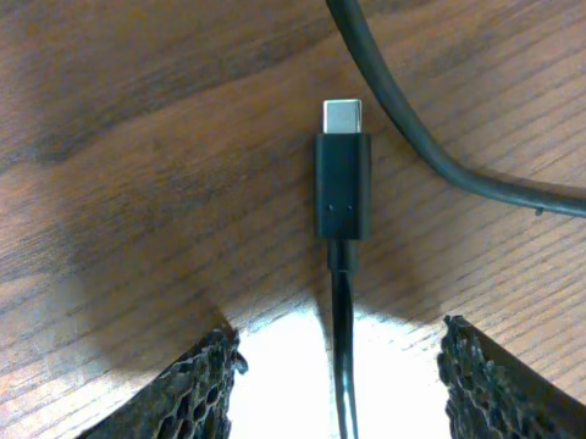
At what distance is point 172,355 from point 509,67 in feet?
0.351

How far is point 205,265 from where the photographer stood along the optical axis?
95mm

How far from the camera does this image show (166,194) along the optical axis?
90 millimetres

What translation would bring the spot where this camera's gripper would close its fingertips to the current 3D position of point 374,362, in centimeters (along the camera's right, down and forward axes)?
(1.5, 0.5, 1.2)

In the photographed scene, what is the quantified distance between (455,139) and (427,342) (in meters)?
0.055

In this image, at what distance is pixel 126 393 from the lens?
10.2cm

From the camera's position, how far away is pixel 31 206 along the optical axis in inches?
3.47

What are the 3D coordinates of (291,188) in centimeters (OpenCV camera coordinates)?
(0.0, -0.7, 9.2)

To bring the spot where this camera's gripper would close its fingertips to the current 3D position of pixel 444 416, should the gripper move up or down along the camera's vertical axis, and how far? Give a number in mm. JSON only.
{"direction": "down", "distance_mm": 24}

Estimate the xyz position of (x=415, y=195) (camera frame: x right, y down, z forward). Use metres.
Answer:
(0.030, -0.006, 0.095)

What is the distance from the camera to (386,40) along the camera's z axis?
8.5cm

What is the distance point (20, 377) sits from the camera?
0.321ft

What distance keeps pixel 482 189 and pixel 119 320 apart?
0.304 ft

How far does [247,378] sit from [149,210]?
0.050m

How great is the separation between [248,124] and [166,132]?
17 millimetres

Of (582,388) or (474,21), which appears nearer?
(474,21)

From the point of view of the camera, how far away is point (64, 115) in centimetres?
8.4

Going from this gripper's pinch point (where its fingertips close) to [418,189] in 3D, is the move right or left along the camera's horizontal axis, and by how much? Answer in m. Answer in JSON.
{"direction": "right", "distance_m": 0.023}

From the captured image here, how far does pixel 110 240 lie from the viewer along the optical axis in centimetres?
9.1

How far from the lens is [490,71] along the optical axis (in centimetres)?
8.9

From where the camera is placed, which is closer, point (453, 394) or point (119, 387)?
point (453, 394)

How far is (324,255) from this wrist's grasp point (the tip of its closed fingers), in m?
0.026

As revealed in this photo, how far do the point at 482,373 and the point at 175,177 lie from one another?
0.243ft

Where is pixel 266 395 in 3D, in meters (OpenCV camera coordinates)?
(-0.007, 0.047, 0.106)
